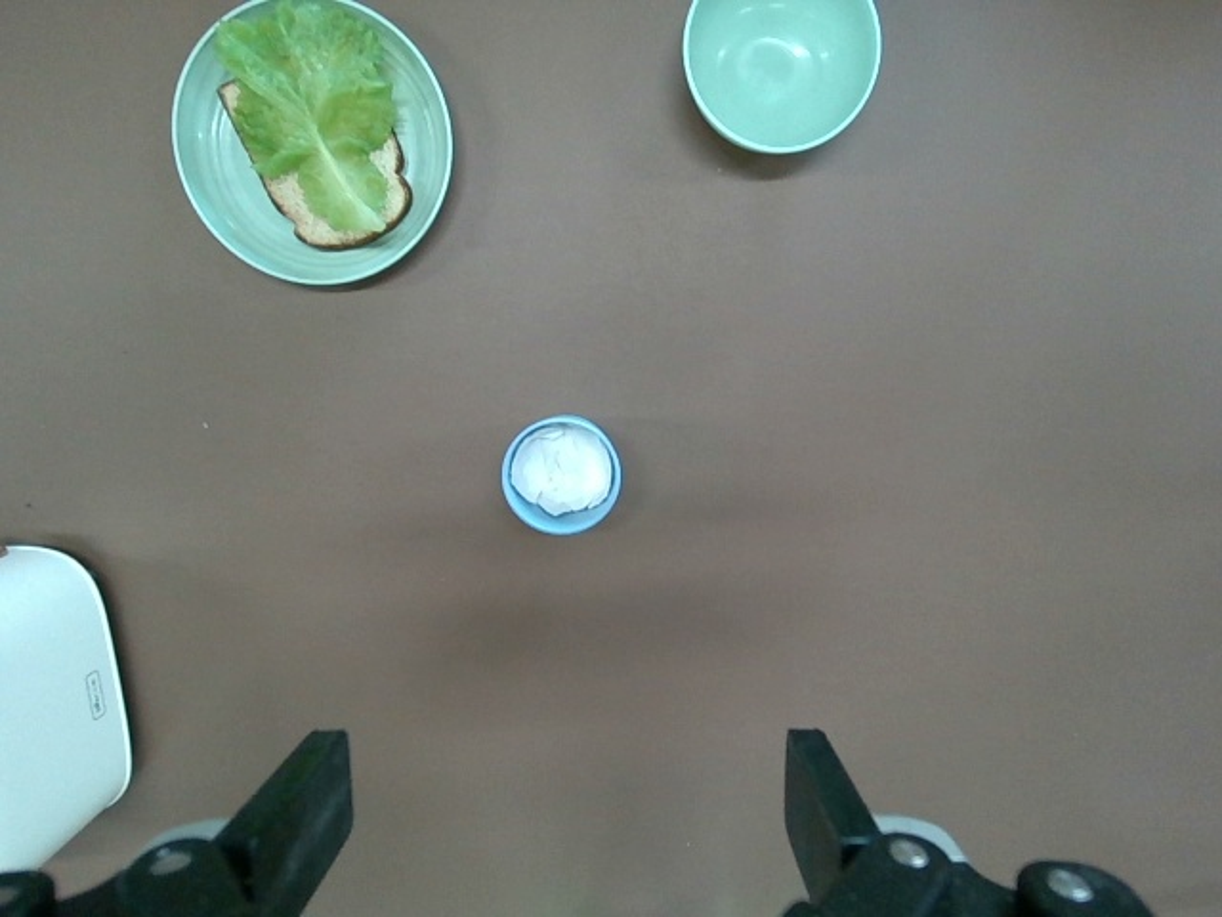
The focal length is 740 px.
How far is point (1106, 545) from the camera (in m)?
0.615
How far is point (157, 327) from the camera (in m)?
0.571
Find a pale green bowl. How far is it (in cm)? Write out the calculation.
Position in the image: (783, 71)
Edges: (688, 77), (875, 77)
Span in pixels = 875 - 688 = 187 px
True span ≈ 12.8 cm
Depth = focal length · true span / span in pixels = 740 · 12.8 / 187 = 50.7 cm
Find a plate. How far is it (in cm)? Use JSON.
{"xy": [222, 186], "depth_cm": 54.2}
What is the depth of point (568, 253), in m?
0.567
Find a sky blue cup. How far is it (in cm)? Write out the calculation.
Position in the image: (541, 520)
Edges: (503, 474), (621, 474)
Span in pixels = 621 - 503 = 118 px
True span ≈ 8.3 cm
Depth = focal length · true span / span in pixels = 740 · 8.3 / 118 = 52.1 cm
